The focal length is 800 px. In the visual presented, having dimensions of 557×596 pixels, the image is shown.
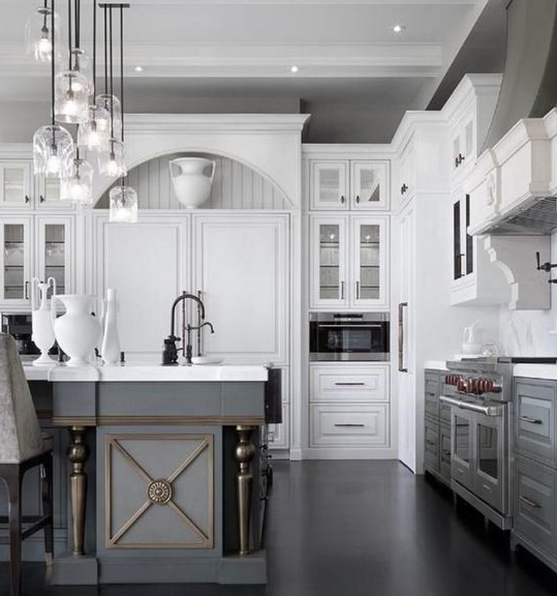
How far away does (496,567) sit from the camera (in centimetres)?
346

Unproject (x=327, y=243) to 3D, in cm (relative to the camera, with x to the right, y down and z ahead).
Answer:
(42, -47, 693)

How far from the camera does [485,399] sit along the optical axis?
13.7 feet

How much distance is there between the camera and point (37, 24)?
10.8 feet

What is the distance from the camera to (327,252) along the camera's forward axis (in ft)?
22.7

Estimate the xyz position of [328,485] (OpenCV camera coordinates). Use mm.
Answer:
(337, 1275, 5457)

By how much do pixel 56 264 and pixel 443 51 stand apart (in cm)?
362

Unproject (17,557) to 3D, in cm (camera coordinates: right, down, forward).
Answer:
(-99, 98, 303)

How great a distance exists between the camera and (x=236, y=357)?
22.1ft

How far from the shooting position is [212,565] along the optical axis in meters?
3.22

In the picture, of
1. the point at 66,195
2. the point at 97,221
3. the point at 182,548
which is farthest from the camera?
the point at 97,221

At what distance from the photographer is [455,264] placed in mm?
5777

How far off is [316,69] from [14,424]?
4.30m

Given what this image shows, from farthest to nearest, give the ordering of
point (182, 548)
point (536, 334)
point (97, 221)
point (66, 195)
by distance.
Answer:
point (97, 221) > point (536, 334) > point (66, 195) > point (182, 548)

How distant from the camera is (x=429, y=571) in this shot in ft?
11.1

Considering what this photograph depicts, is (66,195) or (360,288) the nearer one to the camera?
(66,195)

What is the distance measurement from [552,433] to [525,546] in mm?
648

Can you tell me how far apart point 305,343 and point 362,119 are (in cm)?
228

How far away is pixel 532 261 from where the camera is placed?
4734 mm

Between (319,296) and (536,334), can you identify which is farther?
(319,296)

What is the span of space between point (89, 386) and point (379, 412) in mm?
3909

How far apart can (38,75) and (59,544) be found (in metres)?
4.29
